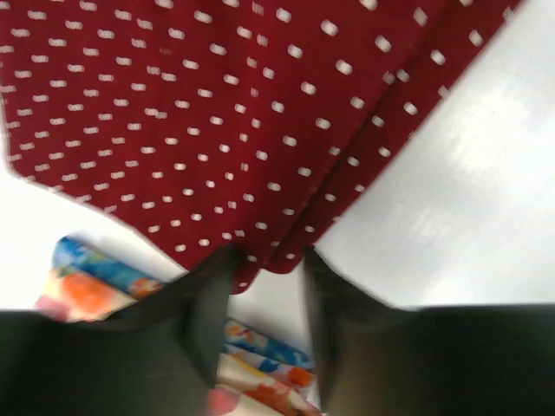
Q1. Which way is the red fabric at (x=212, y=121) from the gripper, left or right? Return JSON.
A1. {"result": "left"}

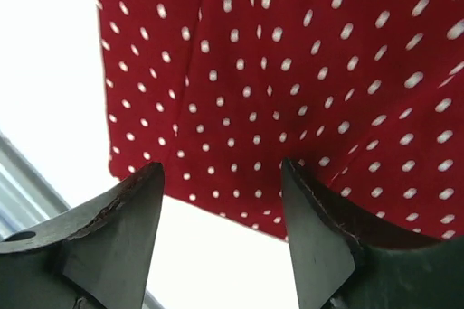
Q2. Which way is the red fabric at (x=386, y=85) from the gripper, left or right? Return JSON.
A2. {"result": "right"}

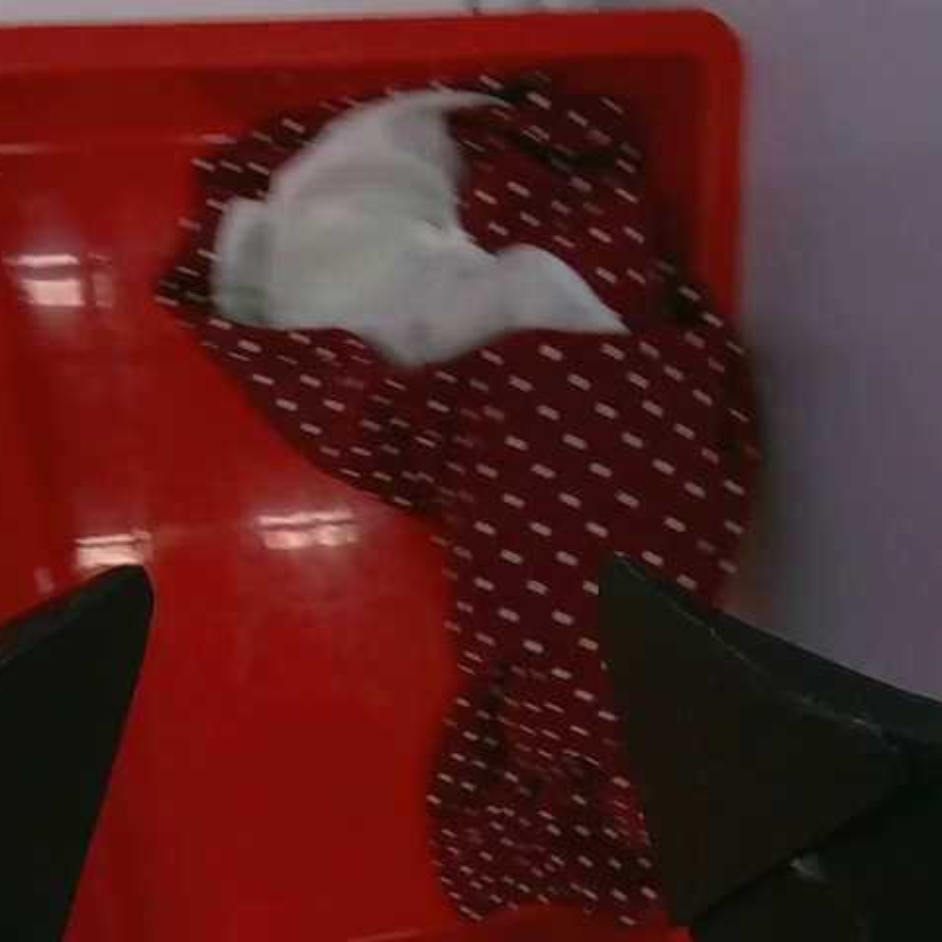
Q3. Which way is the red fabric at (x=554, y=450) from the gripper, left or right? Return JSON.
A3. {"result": "right"}

